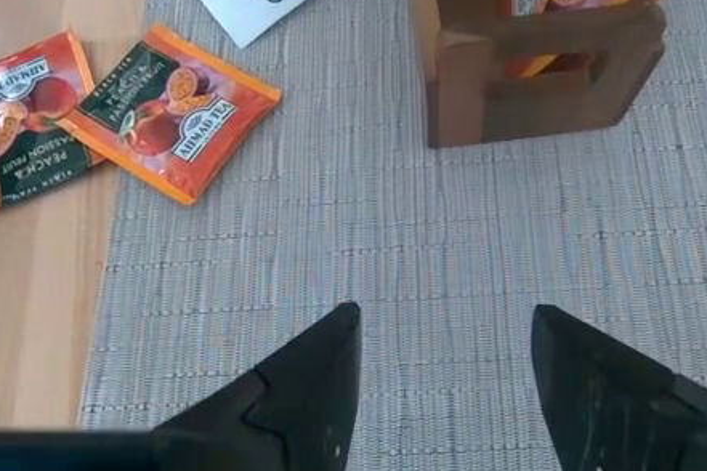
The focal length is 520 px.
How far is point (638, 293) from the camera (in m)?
0.191
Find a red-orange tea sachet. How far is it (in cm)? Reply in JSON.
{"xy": [169, 114], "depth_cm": 22.4}
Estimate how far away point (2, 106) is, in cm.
23.3
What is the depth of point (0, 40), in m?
0.253
